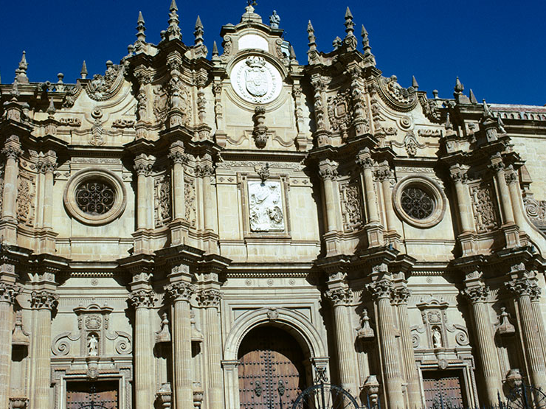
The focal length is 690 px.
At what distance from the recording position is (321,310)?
22.1 metres

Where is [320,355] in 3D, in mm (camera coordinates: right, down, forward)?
(1487, 4733, 21490)

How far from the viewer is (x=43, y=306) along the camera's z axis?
64.4 ft

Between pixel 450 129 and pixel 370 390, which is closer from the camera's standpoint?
pixel 370 390

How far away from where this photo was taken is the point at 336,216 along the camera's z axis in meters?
22.7

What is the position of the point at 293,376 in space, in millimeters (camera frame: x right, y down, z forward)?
(643, 5461, 21793)

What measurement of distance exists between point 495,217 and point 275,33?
10.3 metres

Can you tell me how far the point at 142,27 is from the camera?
23909 mm

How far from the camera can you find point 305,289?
2216 centimetres

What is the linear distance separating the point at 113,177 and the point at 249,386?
790 cm

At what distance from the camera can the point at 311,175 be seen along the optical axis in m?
23.8

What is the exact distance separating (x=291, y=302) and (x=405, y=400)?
4.54 m

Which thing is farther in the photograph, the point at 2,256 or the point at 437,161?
the point at 437,161

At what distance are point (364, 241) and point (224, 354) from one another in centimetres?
574

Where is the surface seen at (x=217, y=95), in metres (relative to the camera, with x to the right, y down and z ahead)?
(-1.94, -3.81, 23.90)

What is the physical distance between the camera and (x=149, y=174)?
863 inches

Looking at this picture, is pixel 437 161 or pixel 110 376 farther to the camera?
pixel 437 161

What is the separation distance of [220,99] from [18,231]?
8.22 m

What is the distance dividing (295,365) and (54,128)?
10.9 metres

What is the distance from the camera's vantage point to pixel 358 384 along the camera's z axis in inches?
821

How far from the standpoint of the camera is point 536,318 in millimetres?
21868
